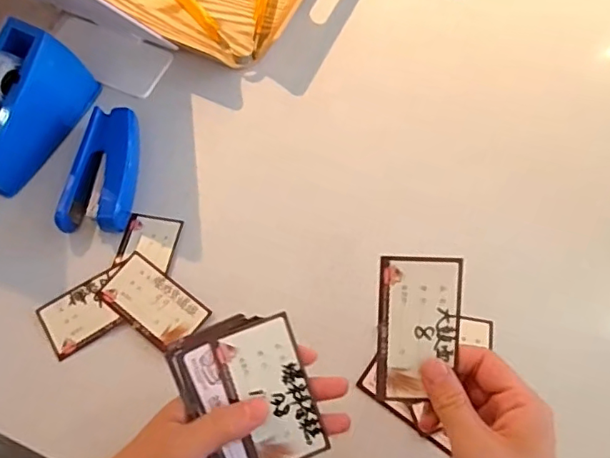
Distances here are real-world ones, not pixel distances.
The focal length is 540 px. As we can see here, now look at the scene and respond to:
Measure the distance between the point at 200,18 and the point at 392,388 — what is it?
421 mm

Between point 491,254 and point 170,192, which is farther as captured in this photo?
point 491,254

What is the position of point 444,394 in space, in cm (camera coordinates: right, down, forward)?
(8.0, 9.5, 31.2)

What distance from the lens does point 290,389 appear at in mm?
327

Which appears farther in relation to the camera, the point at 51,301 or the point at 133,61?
the point at 133,61

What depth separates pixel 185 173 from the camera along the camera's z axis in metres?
0.492

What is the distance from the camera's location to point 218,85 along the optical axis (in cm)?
53.5

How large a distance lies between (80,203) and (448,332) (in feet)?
1.066

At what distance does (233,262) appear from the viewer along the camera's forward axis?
46.3cm

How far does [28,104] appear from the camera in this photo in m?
0.456

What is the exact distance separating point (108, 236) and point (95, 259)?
23 mm

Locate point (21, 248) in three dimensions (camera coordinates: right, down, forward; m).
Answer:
(-0.250, 0.017, 0.469)

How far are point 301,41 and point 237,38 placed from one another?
0.218ft

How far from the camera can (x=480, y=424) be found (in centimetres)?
30.1

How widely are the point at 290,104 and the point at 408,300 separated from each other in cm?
27.6

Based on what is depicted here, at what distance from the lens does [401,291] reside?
12.85 inches

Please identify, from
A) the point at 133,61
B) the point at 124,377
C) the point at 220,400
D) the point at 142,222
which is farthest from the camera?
the point at 133,61

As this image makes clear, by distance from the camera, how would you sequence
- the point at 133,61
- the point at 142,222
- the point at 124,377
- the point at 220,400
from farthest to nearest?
the point at 133,61
the point at 142,222
the point at 124,377
the point at 220,400

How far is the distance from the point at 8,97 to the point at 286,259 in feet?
0.891

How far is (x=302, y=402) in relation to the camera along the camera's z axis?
0.328m

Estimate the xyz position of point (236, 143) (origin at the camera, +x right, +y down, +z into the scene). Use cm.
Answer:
(-6.5, -8.1, 51.2)

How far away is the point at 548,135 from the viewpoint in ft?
1.911

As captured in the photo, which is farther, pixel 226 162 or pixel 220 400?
pixel 226 162
